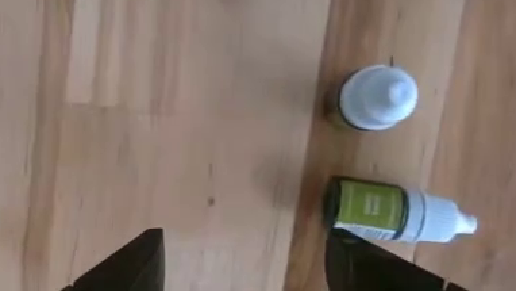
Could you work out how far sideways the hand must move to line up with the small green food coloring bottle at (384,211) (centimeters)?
Right 4.5 cm.
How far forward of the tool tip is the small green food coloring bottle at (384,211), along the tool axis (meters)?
Around 0.029 m.
